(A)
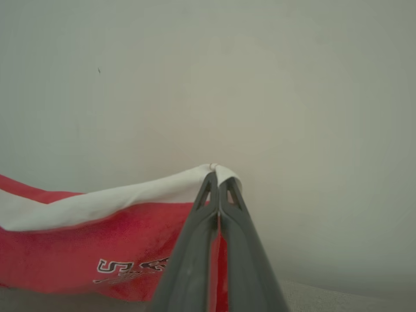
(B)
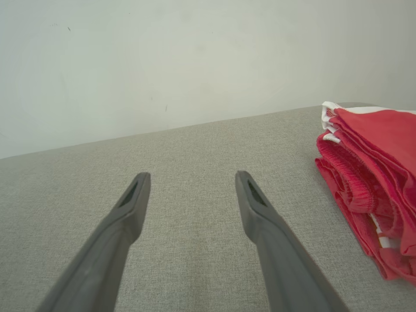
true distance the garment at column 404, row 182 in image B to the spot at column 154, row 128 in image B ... 60.9cm.
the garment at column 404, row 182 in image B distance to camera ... 15.5cm.
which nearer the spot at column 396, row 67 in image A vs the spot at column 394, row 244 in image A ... The spot at column 396, row 67 in image A.
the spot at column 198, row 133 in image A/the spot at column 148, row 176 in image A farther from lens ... The spot at column 148, row 176 in image A.
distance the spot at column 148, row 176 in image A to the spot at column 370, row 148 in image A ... 39.0cm.
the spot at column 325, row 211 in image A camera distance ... 34.2cm.
